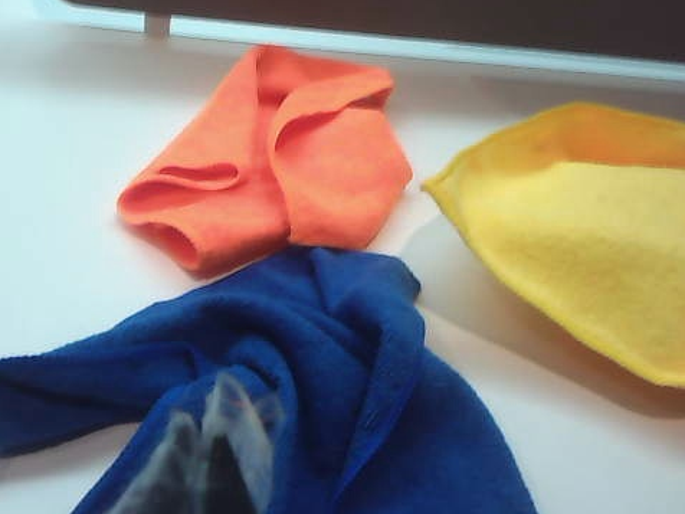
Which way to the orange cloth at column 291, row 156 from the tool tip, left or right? right
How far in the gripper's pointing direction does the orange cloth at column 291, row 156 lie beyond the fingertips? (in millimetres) 311 millimetres
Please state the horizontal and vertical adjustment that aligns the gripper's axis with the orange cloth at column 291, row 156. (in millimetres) right: 24 millimetres, then down: 101 millimetres
